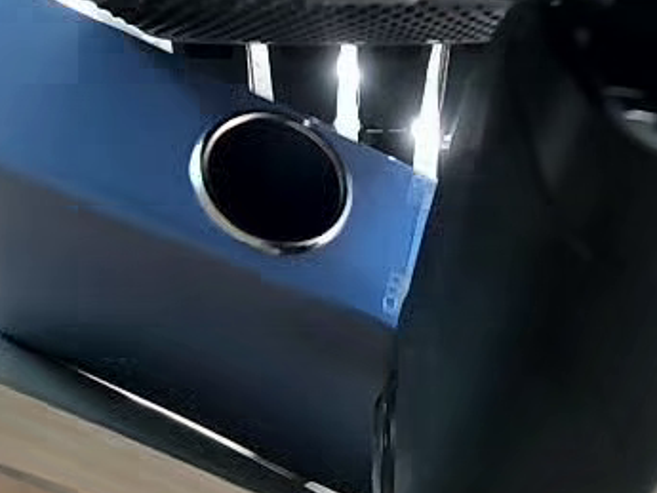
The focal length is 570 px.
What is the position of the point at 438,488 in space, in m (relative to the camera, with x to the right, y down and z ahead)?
(0.014, 0.031, 0.075)

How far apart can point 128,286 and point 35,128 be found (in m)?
0.032

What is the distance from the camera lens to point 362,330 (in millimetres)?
95

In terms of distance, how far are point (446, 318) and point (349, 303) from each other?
3.0cm

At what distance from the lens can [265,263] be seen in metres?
0.090

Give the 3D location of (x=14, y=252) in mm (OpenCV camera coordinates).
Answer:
(-58, 1, 108)

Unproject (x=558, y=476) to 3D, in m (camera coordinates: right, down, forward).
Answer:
(0.025, 0.025, 0.063)

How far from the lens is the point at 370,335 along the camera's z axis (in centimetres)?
9.6

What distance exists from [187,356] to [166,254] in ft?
0.130

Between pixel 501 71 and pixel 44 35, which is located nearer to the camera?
pixel 501 71

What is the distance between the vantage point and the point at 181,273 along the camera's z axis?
0.097 meters

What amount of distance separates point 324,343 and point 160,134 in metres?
0.046

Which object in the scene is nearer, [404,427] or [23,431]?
[404,427]

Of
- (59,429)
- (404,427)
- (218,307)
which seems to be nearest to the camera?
(404,427)

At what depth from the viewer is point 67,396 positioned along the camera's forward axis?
0.491ft

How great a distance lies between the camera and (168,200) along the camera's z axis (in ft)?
0.294

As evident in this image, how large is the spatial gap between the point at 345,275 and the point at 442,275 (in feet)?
0.105

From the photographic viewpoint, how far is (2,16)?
3.67 inches

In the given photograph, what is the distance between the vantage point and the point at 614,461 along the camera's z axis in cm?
5.8

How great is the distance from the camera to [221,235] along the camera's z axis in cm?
9.0

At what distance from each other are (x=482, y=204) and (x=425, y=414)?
30 millimetres

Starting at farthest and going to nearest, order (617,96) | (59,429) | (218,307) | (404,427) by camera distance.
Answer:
(59,429) → (218,307) → (404,427) → (617,96)

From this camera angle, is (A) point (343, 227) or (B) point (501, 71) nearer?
(B) point (501, 71)
